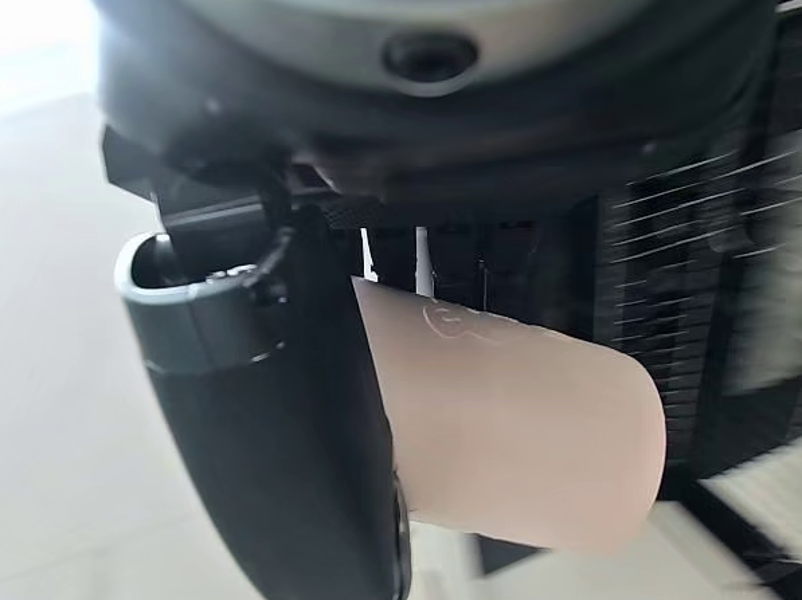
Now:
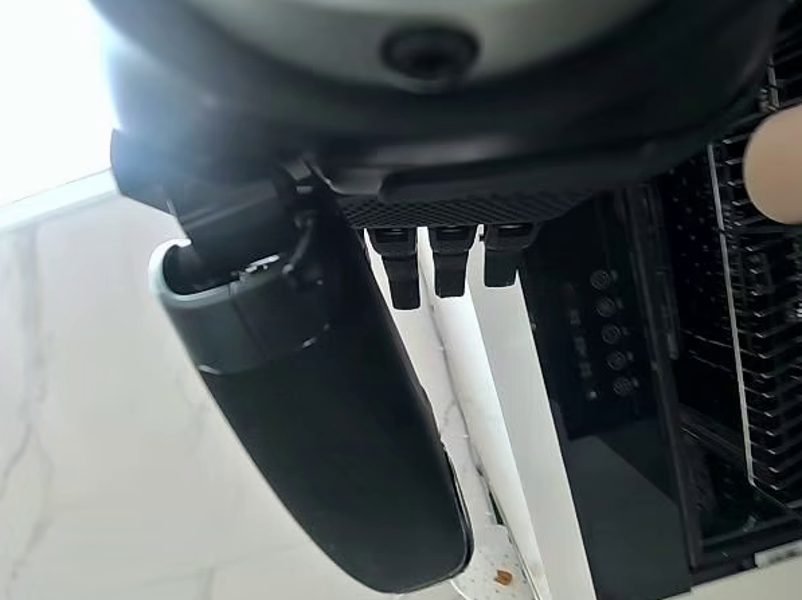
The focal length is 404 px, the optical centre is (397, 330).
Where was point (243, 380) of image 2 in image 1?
on the gripper
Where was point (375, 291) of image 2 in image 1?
on the gripper
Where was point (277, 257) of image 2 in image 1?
moved
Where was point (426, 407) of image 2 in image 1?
on the gripper
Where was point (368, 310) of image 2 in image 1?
on the gripper
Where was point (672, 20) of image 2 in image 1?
on the gripper
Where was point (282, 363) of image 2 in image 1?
on the gripper
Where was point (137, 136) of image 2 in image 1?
on the gripper
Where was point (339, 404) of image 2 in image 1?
on the gripper
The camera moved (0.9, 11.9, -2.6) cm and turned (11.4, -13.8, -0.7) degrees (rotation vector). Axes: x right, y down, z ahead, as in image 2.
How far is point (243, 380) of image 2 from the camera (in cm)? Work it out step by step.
Same point in image 1: it moves with the camera, so can't triangulate
Depth: about 6.6 cm
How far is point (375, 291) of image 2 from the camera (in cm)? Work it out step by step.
Same point in image 1: it moves with the camera, so can't triangulate
Depth: about 7.2 cm
